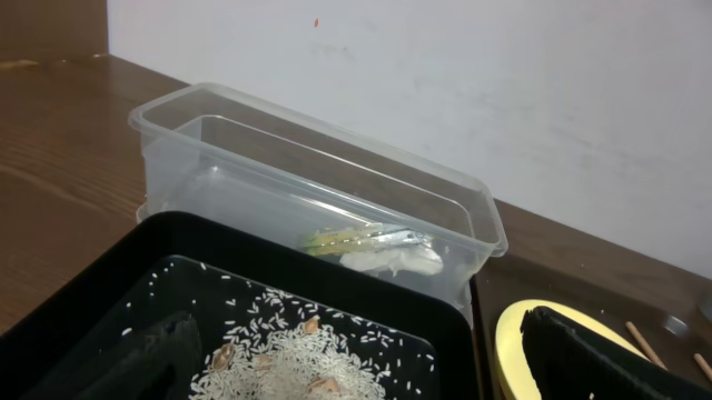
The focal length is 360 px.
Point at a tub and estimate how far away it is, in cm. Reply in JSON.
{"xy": [223, 156], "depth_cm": 26.8}
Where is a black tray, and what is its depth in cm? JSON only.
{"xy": [111, 300], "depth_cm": 24.3}
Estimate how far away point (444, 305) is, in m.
0.293
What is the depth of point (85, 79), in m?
0.515
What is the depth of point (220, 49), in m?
0.580
